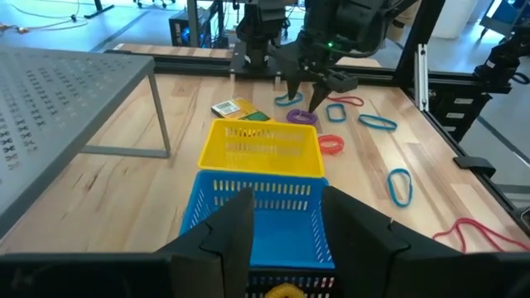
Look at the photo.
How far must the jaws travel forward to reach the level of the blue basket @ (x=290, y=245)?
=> 15.6 centimeters.
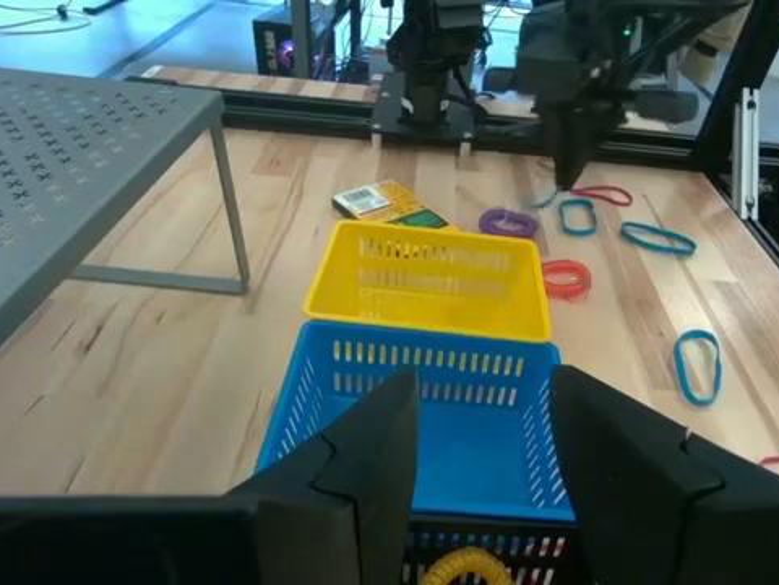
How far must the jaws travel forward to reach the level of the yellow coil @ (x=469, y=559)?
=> 8.2 centimeters.
